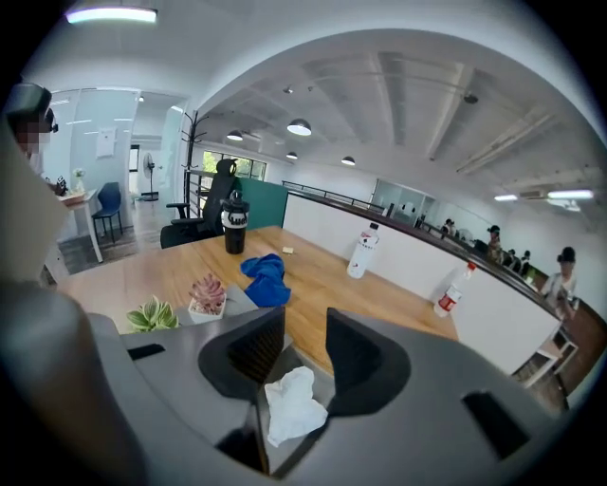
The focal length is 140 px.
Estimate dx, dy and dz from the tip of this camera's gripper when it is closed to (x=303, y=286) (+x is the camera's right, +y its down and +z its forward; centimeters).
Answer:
(0.0, 8.8, 32.8)

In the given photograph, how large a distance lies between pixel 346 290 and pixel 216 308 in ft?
1.28

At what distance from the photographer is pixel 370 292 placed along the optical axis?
18.61 inches

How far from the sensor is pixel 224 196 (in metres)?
1.11

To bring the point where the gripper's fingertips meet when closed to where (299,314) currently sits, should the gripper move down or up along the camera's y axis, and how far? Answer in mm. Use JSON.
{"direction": "down", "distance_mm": 131}

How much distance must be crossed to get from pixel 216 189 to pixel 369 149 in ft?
19.14

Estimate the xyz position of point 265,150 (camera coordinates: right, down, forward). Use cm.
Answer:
(-153.8, -346.9, 487.3)

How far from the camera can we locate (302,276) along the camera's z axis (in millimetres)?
479

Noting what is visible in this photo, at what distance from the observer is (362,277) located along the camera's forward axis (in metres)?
0.56

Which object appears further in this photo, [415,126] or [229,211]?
[415,126]

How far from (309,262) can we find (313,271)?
0.191 feet

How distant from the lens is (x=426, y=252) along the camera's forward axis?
1.538 ft

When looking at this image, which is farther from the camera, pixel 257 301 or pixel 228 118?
pixel 228 118

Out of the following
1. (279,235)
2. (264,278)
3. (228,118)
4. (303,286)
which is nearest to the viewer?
(264,278)

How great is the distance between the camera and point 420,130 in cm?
281.3

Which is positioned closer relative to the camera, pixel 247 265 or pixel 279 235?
pixel 247 265

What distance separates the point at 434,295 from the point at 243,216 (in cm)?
82.0

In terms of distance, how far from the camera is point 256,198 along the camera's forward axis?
40.40 inches

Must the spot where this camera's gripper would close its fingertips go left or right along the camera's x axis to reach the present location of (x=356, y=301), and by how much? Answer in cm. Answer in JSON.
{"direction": "right", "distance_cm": 16.7}

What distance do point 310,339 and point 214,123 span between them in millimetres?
6383

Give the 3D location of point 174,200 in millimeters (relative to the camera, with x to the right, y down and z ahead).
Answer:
(-2634, -805, 2233)

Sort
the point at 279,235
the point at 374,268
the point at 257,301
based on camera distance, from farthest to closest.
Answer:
the point at 279,235, the point at 374,268, the point at 257,301

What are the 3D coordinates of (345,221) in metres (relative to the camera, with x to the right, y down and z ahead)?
(0.185, -0.088, 0.638)

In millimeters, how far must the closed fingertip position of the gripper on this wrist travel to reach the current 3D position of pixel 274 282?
281

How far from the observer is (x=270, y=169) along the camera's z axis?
6.37m

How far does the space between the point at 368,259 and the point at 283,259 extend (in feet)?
1.06

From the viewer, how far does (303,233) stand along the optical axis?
783mm
